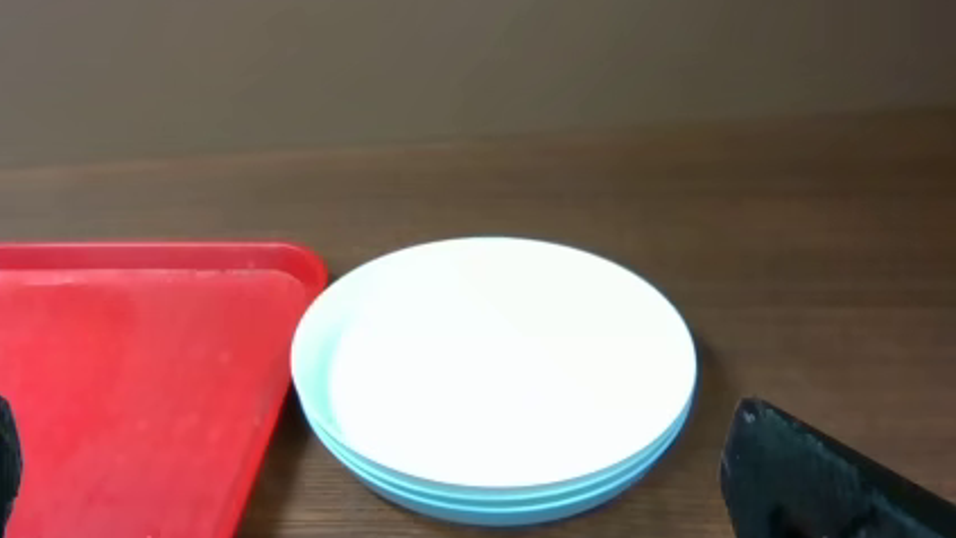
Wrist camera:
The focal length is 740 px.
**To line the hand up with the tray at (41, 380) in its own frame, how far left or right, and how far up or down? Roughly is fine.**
left by 0.18 m, down by 0.20 m

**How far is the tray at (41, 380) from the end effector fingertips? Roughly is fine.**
0.36 m

